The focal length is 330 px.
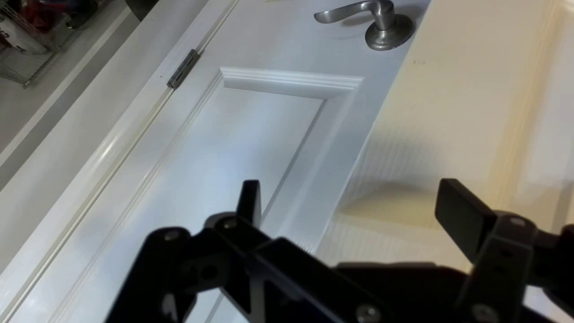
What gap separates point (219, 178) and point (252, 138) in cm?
7.7

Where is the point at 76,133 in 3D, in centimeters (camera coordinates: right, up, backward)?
(-47.5, 6.3, -73.4)

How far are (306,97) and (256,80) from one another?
120mm

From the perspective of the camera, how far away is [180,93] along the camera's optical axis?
2.134 feet

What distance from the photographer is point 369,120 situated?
423mm

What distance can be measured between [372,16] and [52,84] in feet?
8.15

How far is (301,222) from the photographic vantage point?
15.28 inches

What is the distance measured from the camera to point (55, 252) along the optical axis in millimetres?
552

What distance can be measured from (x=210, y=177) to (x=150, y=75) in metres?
0.37

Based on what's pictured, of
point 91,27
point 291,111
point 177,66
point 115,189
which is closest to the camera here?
point 291,111

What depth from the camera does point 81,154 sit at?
2.237 feet

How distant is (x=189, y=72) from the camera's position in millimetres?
678

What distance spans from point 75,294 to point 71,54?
2.53 meters

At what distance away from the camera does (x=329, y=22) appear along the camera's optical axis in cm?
51.5

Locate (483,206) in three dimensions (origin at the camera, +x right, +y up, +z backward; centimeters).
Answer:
(7.7, -1.8, -13.0)

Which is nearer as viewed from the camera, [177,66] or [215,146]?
[215,146]

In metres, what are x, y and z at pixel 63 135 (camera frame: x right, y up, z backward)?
(-0.518, 0.061, -0.756)

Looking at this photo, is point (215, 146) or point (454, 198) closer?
point (454, 198)

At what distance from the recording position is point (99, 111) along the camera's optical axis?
741mm

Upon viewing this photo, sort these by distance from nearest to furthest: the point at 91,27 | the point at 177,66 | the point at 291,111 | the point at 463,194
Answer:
1. the point at 463,194
2. the point at 291,111
3. the point at 177,66
4. the point at 91,27

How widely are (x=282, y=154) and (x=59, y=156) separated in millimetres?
551

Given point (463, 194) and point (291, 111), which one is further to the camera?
point (291, 111)

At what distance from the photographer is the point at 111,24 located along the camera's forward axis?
2.49m
